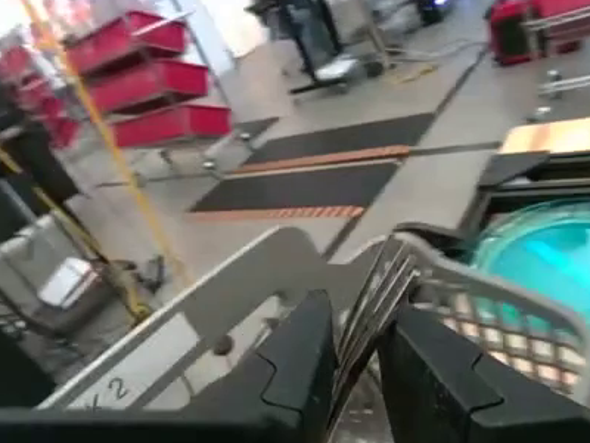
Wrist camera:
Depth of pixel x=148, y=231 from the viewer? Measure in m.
Depth: 3.138m.
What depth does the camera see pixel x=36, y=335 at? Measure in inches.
Maybe 91.6in.
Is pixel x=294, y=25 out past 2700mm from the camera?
Yes
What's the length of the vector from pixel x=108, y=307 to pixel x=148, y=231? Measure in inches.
My estimate is 29.5in.
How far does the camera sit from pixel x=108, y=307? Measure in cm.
Depth: 249.4cm.
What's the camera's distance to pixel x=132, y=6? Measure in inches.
About 121.3in.
